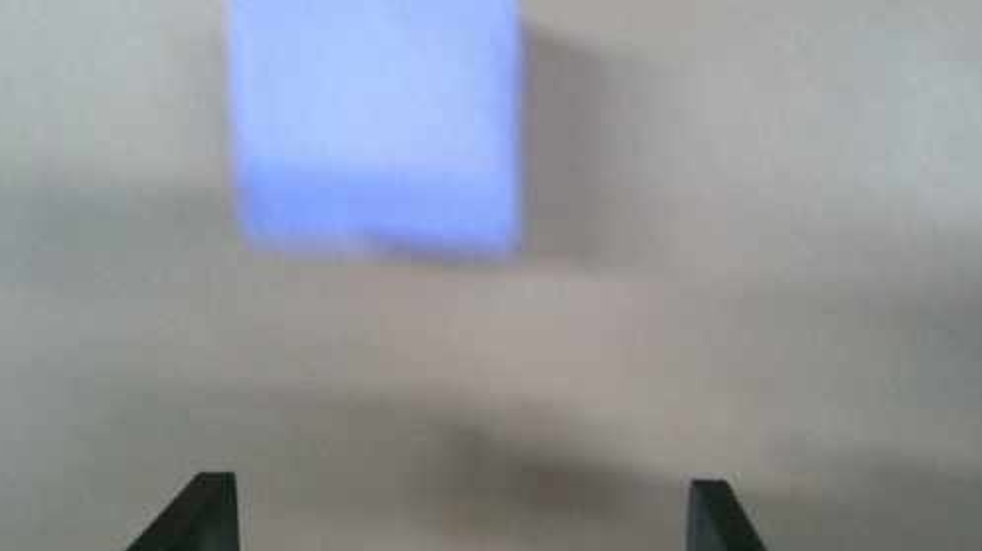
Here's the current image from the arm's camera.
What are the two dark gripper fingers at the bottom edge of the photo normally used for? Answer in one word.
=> Grasping
Estimate the distance between the fingertips and the lighter purple block at (376, 103).
=> 0.091 m.
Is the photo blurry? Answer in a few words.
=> Yes, it is blurry.
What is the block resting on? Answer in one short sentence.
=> The block is resting on a plain greyish-beige surface.
